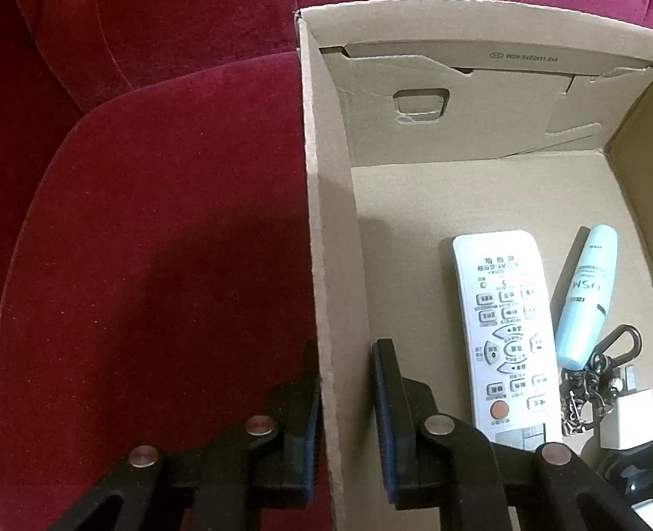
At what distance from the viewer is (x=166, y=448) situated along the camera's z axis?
0.605 ft

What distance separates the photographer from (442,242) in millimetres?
212

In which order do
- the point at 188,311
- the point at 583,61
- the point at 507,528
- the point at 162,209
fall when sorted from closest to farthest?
the point at 507,528, the point at 583,61, the point at 188,311, the point at 162,209

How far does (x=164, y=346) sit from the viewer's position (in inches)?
8.22

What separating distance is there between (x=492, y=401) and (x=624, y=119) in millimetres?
207

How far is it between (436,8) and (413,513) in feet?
0.783

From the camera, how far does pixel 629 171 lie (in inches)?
7.78

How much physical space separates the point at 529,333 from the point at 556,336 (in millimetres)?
21

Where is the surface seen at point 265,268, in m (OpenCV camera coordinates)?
(-0.036, 0.002, 0.221)

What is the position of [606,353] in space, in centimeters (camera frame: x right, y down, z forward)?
(16.1, 5.3, 17.3)

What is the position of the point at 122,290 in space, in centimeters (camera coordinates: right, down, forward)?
(-13.5, 1.7, 22.8)

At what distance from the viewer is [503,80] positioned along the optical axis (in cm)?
16.7

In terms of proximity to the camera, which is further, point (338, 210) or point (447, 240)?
point (447, 240)

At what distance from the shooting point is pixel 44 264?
246 millimetres

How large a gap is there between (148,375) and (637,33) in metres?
0.338

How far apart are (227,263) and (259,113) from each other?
0.416 ft

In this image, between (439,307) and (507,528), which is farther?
(439,307)

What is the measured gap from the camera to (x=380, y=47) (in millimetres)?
151

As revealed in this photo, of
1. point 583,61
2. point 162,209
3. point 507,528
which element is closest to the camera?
point 507,528

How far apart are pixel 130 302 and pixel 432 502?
0.712 feet

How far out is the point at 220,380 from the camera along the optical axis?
0.647 ft

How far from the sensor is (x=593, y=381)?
158 millimetres

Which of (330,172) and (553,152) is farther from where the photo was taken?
(553,152)
